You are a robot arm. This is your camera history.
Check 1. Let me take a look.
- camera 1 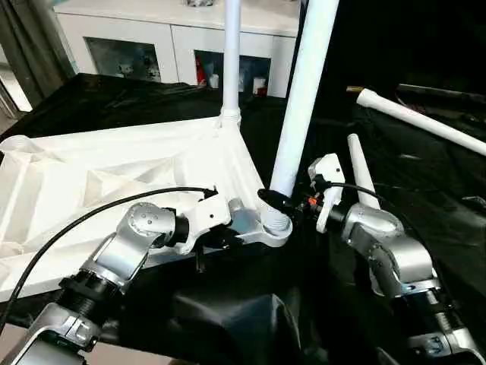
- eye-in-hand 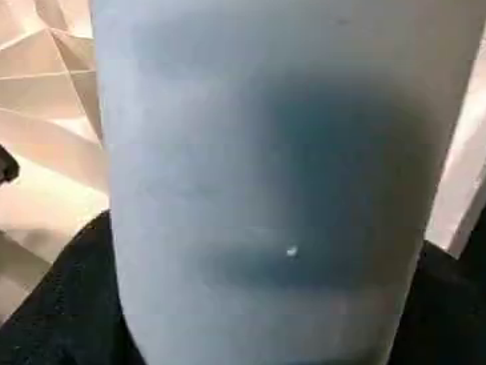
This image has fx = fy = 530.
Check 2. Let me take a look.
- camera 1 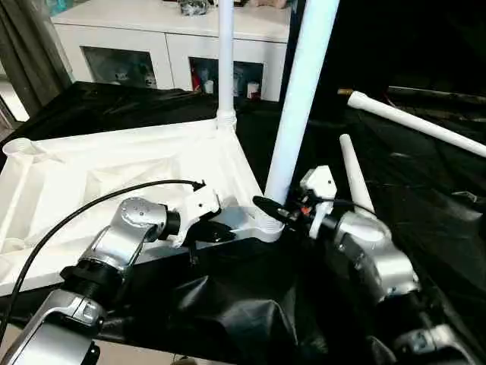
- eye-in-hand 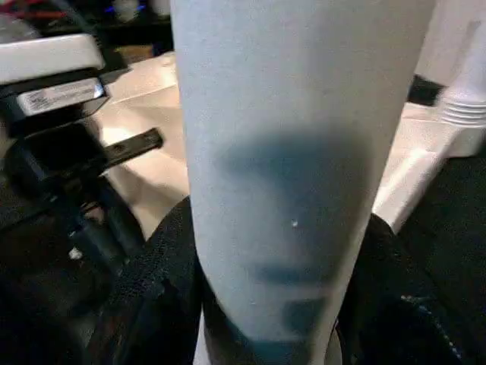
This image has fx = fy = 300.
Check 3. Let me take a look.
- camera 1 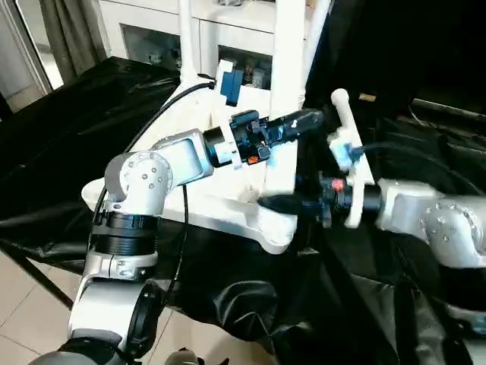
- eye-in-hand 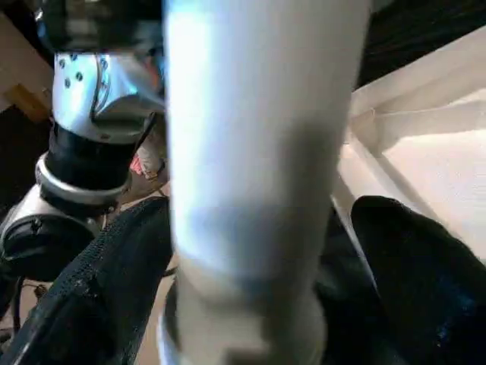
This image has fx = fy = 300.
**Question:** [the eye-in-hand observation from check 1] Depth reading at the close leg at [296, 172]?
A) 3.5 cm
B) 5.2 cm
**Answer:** B

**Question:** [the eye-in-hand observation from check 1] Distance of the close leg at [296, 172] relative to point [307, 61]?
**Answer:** 1.1 cm

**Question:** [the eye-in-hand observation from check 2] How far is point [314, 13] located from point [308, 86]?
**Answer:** 1.0 cm

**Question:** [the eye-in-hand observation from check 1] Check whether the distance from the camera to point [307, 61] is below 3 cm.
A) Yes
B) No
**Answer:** B

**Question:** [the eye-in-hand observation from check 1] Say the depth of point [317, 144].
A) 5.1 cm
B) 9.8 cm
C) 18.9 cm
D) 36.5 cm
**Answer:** A

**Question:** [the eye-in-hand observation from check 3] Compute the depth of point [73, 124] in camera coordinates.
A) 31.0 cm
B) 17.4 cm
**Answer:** B

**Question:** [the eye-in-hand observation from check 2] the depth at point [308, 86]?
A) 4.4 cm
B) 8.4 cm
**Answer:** A

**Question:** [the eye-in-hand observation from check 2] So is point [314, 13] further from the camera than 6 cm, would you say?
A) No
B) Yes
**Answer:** A

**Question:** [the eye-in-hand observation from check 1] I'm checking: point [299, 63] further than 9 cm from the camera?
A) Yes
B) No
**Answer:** B

